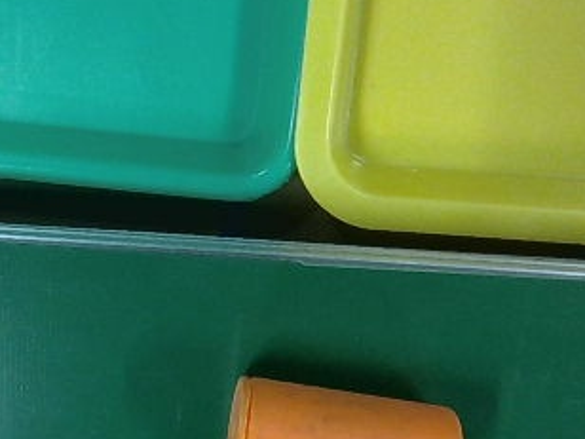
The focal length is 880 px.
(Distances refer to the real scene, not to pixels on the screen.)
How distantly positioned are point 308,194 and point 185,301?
91 millimetres

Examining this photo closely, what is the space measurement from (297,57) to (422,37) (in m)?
0.06

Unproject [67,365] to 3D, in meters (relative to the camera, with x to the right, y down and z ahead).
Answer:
(-0.086, 0.056, 0.330)

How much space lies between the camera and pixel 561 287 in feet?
1.12

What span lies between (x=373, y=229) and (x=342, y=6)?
89 millimetres

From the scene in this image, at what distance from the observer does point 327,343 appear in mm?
339

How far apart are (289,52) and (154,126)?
0.216 feet

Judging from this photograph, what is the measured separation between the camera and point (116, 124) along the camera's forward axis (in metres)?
0.38

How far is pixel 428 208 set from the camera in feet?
1.22

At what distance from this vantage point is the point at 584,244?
381 mm

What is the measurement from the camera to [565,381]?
34.9 centimetres

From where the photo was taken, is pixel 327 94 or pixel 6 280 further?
pixel 327 94

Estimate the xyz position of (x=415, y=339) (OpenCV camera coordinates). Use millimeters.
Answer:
(46, 46, 342)

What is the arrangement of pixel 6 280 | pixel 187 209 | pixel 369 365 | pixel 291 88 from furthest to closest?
1. pixel 187 209
2. pixel 291 88
3. pixel 369 365
4. pixel 6 280

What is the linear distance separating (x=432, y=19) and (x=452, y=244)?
93mm

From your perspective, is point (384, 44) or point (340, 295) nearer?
point (340, 295)

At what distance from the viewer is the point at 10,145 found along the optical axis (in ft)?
1.19

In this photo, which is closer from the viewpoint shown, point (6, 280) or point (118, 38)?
point (6, 280)

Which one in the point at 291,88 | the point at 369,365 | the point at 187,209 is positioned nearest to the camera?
the point at 369,365

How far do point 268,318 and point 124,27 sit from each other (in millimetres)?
139

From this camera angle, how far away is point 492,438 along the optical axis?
352mm

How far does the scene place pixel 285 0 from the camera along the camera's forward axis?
36.8 cm

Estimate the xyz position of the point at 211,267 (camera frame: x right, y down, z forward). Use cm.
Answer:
(-3.0, 1.8, 32.8)
